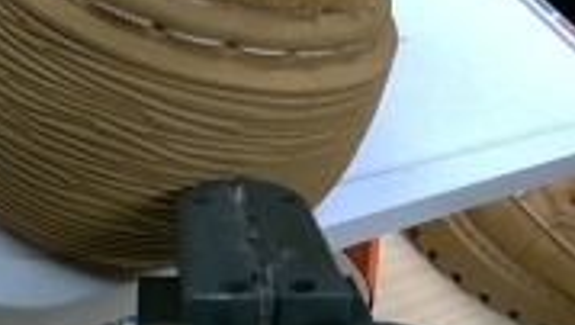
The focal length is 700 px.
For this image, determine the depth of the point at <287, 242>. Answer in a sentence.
That's 8.7cm.
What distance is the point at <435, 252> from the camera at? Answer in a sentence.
I'd estimate 42.7cm.
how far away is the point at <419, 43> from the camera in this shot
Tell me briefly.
22.5cm or so.
